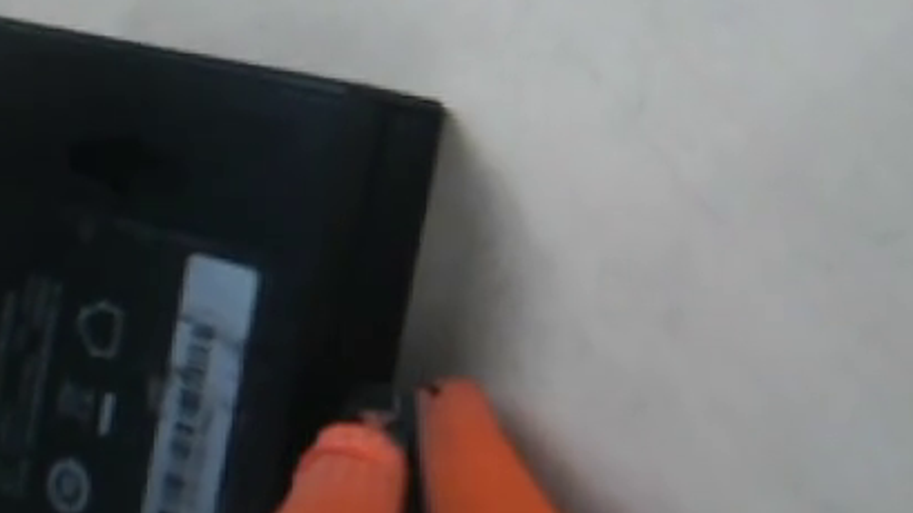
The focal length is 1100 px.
The straight-line distance between the gripper tips and the box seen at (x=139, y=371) is 3.1 cm.
